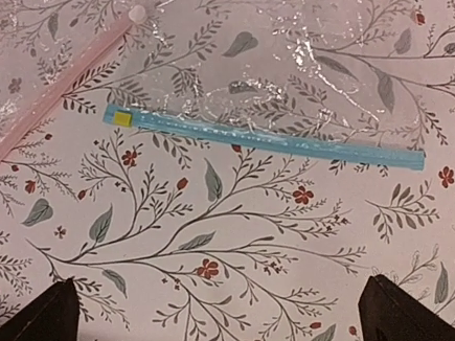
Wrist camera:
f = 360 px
The separation between the fingertips and the pink strip at (121,26) measures 26.8 centimetres.
Measured against the claw, the teal strip at (298,146) lies right.
Measured along the approach axis, the fingertips are short of the teal strip at (298,146) by 17.1 centimetres.
